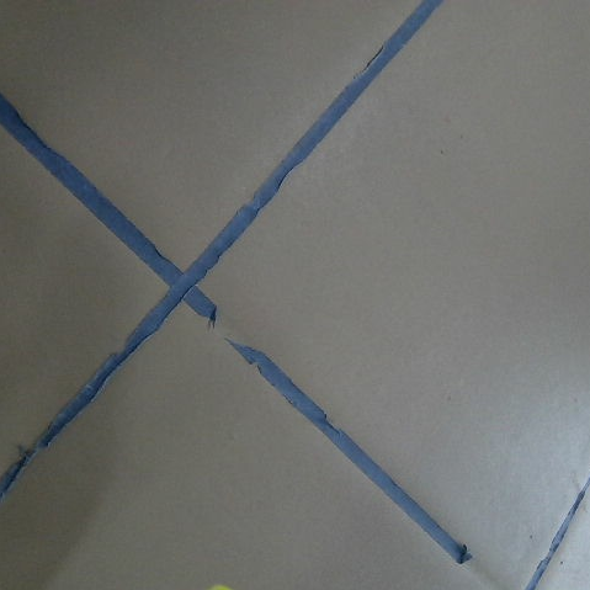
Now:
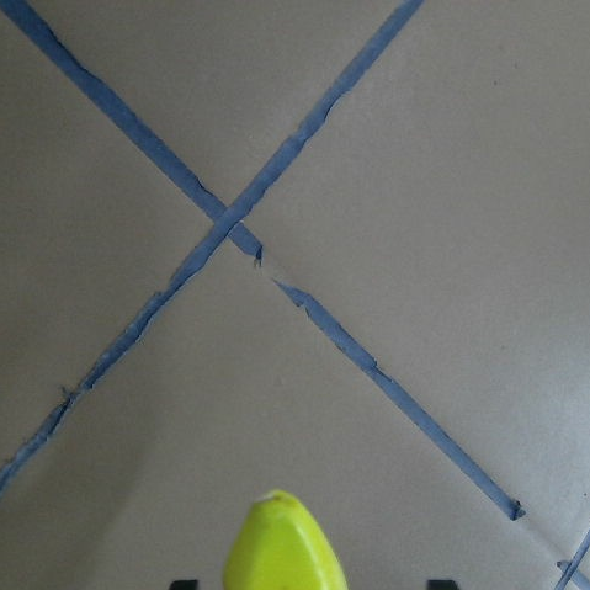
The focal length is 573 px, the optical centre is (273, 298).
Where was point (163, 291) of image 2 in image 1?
[119, 352]
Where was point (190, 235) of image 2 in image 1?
[146, 299]
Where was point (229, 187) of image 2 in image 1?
[185, 254]
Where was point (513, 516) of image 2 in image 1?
[460, 560]
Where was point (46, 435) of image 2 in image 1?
[1, 492]
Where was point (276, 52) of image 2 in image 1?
[232, 128]
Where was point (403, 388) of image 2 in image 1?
[352, 439]
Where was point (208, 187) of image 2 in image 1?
[165, 254]
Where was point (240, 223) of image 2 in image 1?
[195, 287]
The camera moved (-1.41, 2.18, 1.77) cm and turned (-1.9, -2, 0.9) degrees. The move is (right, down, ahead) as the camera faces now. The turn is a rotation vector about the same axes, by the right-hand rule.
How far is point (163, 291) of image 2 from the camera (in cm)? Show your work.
Same point in image 1: (119, 352)
Lens distortion: small
Corrected for the turn = (119, 352) rotated by (1.9, 2, -0.9) degrees = (141, 335)
Parallax in y = 335 - 291 = 44 px
Pixels from centre = 335 - 298 = 37 px
Depth = (focal length * move down - pixels from centre * move ahead) / parallax = (573 * 2.18 - 37 * 1.77) / 44 = (1249.14 - 65.49) / 44 = 1183.65 / 44 = 26.9 cm
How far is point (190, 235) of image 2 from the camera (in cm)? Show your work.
Same point in image 1: (146, 299)
Lens distortion: small
Corrected for the turn = (146, 299) rotated by (1.9, 2, -0.9) degrees = (167, 282)
Parallax in y = 282 - 235 = 47 px
Pixels from centre = 282 - 298 = -16 px
Depth = (focal length * move down - pixels from centre * move ahead) / parallax = (573 * 2.18 - (-16) * 1.77) / 47 = (1249.14 - (-28.32)) / 47 = 1277.46 / 47 = 27.2 cm
